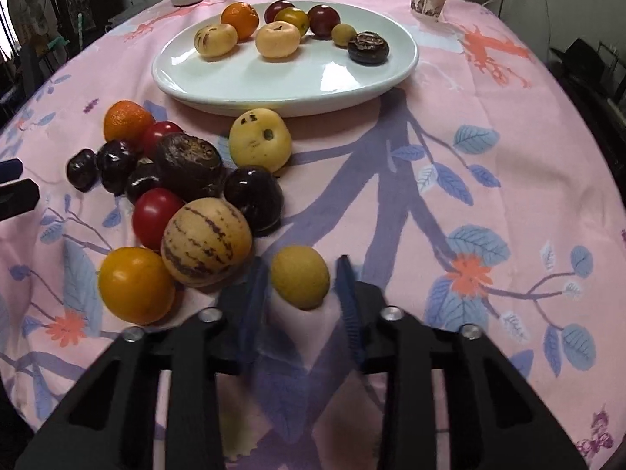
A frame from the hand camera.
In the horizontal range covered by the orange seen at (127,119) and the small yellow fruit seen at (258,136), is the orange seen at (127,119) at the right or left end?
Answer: left
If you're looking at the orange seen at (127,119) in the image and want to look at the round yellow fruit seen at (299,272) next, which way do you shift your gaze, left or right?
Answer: right
